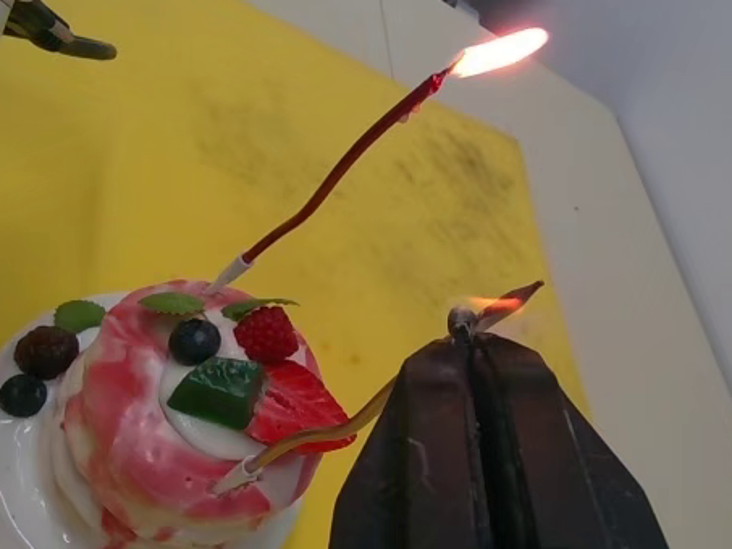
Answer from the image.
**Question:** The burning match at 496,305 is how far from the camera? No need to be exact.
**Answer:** 11 cm

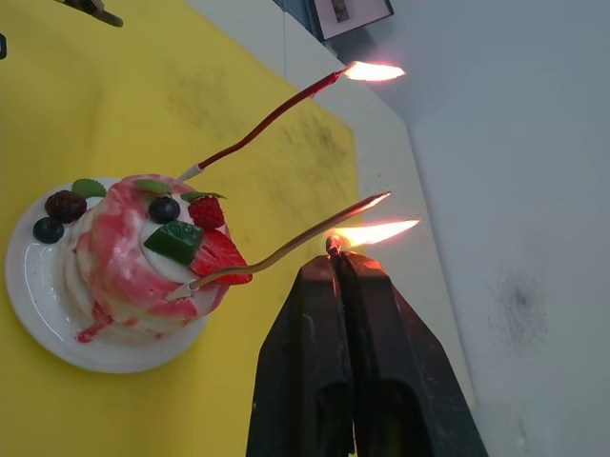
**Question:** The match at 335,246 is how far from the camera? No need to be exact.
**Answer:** 10 cm

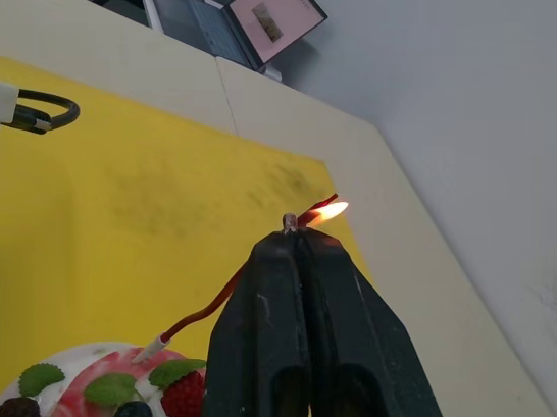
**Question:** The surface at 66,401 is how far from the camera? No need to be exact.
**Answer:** 15 cm

